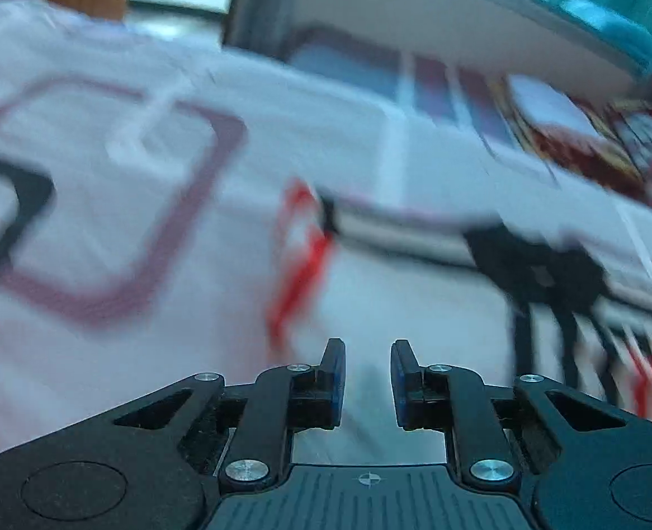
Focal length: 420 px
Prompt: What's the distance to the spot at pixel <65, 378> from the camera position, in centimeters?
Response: 17.1

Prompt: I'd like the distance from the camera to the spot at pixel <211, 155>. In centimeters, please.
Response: 31.3

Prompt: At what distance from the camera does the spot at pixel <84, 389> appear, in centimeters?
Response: 17.1

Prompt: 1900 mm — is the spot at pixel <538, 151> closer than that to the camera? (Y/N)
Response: Y.

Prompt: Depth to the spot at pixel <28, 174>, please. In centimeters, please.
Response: 24.7

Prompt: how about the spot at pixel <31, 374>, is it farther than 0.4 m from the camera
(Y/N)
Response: N.

